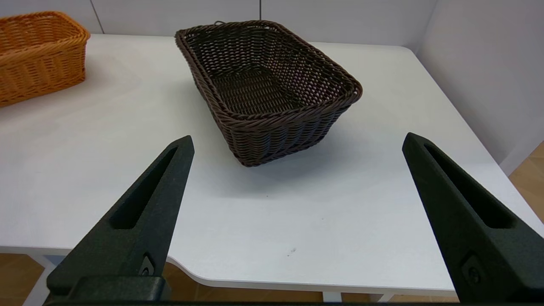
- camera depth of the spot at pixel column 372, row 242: 31.0 cm.
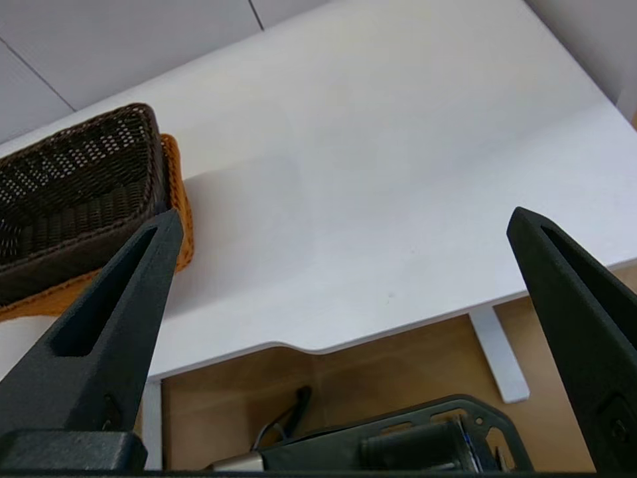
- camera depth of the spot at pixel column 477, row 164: 53.2 cm.
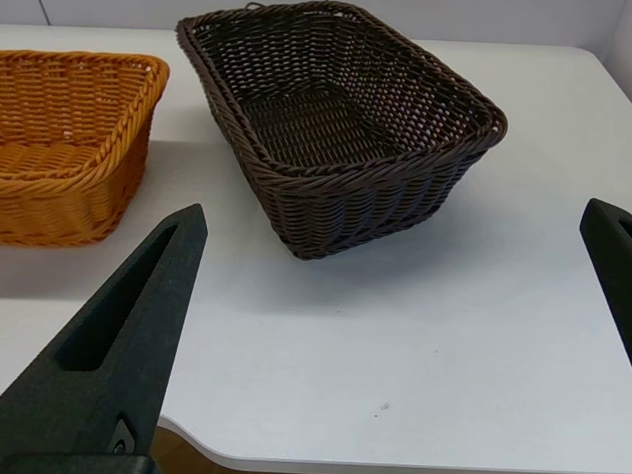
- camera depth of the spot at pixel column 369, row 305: 36.2 cm.
